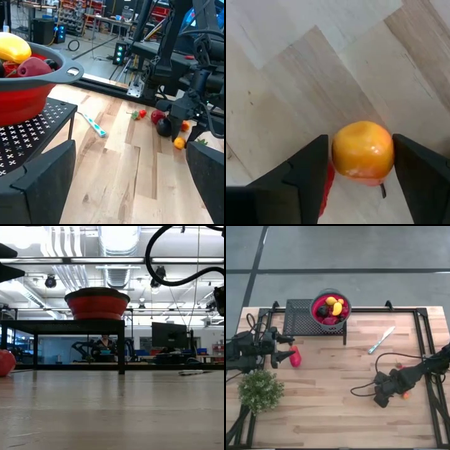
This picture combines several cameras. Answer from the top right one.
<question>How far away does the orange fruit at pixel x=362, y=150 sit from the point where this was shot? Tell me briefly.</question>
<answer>9.4 centimeters, roughly.</answer>
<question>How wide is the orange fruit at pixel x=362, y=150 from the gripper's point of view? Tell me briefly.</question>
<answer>The orange fruit at pixel x=362, y=150: about 3.0 centimeters.</answer>
